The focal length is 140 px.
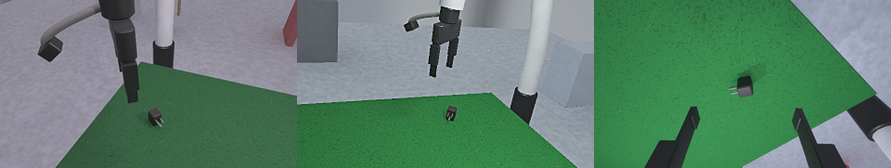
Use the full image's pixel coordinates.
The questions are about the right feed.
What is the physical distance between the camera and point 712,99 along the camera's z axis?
13.00 inches

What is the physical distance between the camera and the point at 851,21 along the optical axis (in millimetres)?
1083

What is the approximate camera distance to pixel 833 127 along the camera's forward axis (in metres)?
1.866

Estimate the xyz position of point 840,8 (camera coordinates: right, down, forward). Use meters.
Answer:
(0.728, -0.559, 1.034)

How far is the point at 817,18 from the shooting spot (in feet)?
3.537

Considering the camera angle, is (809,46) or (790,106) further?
(790,106)

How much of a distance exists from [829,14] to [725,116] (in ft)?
3.828

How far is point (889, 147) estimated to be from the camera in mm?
320

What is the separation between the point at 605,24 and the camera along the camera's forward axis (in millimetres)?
234

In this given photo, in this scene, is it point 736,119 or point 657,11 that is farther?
point 736,119

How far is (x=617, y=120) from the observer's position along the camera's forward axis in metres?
0.390

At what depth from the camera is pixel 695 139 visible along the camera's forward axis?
434 millimetres

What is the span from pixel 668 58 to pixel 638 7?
3.54 inches

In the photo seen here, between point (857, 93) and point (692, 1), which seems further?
point (857, 93)

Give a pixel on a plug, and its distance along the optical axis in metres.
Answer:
(743, 86), 0.259 metres

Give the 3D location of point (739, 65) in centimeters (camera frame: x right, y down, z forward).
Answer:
(-0.7, -3.6, 27.4)

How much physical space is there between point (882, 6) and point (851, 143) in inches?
75.03

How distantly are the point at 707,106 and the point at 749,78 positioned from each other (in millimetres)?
139
